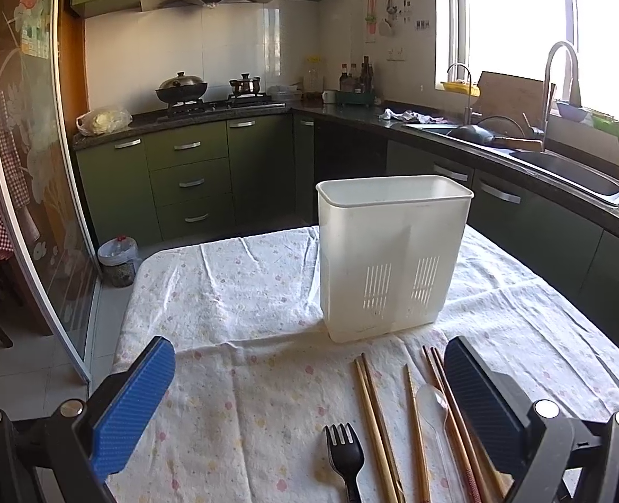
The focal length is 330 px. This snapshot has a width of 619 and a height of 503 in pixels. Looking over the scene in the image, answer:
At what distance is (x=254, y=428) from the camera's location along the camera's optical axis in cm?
24.7

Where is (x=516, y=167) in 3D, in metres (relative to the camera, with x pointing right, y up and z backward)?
(0.522, 0.211, -0.686)

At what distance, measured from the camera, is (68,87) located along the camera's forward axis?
1.28m

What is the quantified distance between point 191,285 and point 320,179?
136.0 centimetres

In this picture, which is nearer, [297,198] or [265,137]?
[265,137]

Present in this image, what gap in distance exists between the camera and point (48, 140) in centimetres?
104.0

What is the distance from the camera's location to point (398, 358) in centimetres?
31.2

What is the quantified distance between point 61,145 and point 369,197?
5.372ft

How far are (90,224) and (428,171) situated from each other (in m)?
1.81

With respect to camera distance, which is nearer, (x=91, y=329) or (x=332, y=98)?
(x=91, y=329)

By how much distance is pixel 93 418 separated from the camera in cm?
6.2

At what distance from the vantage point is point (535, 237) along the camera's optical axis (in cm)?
66.2

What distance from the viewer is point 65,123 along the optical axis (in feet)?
4.13

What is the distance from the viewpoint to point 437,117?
4.615 feet

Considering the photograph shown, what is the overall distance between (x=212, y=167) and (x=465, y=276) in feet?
5.33

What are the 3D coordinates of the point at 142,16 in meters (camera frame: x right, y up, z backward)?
(-1.113, 1.570, -1.539)

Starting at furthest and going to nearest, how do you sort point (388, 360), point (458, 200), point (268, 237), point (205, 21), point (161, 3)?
point (205, 21) → point (161, 3) → point (268, 237) → point (388, 360) → point (458, 200)

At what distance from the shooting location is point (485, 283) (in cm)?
42.0

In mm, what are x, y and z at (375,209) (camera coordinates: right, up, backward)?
(53, 34, -257)

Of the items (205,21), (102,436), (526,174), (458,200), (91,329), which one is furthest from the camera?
(205,21)

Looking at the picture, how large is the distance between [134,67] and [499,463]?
2412 mm

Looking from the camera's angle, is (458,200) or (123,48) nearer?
(458,200)

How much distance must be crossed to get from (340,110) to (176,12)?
54.23 inches
